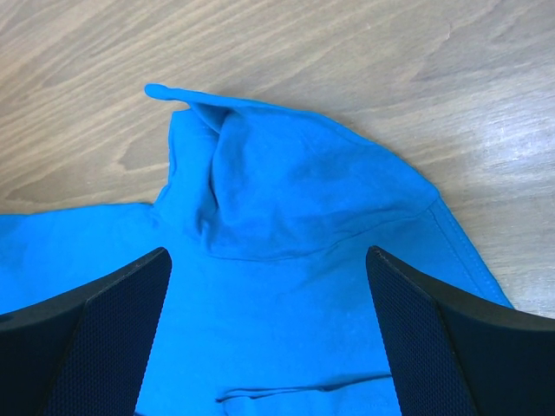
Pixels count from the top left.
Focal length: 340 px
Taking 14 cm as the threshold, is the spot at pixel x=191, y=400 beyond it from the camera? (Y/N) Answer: Y
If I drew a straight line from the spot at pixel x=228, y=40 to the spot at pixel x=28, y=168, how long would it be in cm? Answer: 26.7 cm
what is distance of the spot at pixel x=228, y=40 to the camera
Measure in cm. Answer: 23.5 cm
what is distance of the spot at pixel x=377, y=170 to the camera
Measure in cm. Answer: 19.6 cm
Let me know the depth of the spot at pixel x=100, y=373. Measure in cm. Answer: 9.2 cm
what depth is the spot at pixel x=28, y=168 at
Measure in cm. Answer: 35.3 cm
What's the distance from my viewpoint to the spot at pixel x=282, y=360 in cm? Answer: 24.4 cm
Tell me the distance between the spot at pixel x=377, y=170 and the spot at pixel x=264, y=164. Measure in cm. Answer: 7.5 cm
